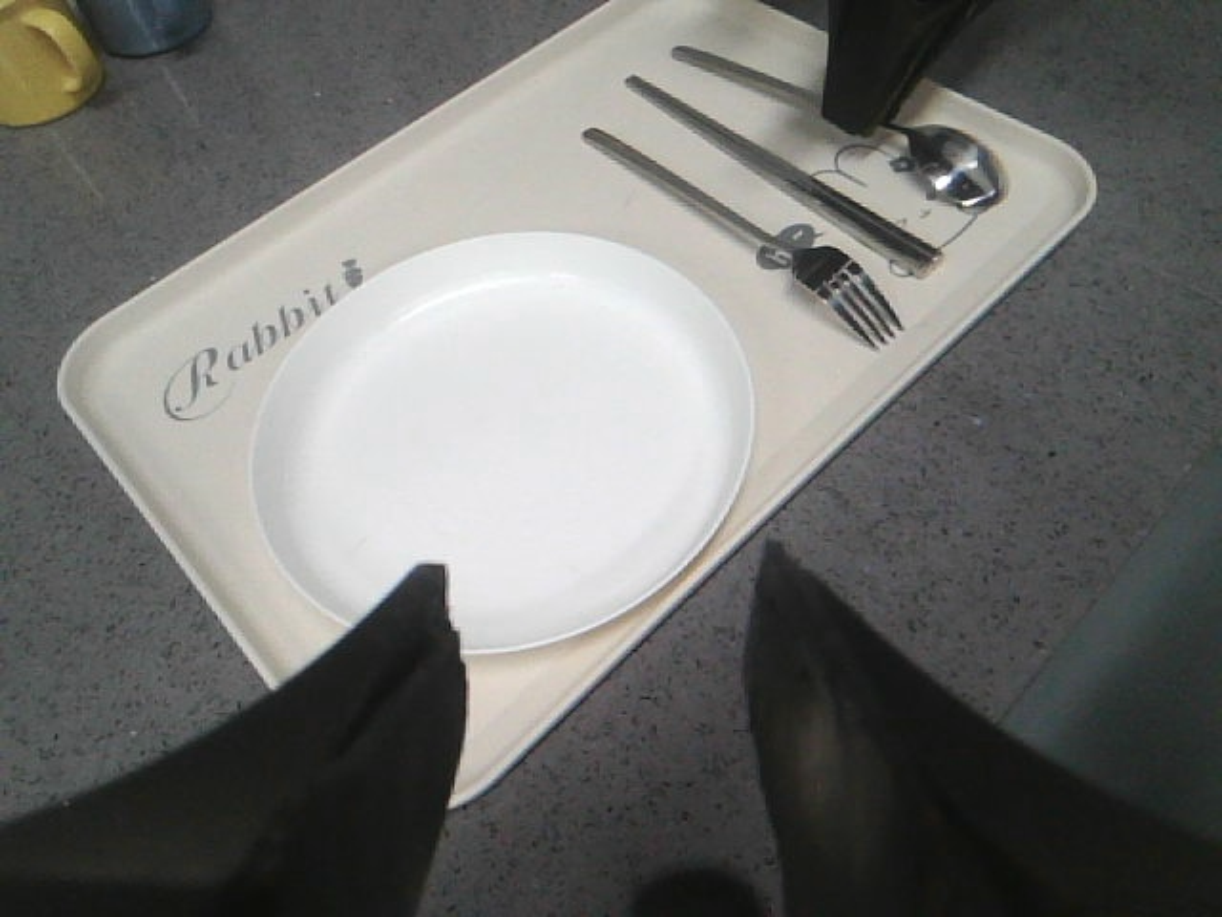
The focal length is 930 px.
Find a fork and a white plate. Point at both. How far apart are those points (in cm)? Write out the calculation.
Fork: pixel (837, 281), depth ≈ 36.9 cm
White plate: pixel (520, 411), depth ≈ 36.4 cm
Gap in the image plane ≈ 13.4 cm
Depth gap = 36.9 − 36.4 = 0.5 cm
Straight-line distance = √(gap in the image plane² + depth gap²) = √(13.4² + 0.5²) = 13.4 cm
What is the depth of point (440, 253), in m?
0.395
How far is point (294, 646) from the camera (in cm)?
31.9
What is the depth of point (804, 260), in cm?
38.0
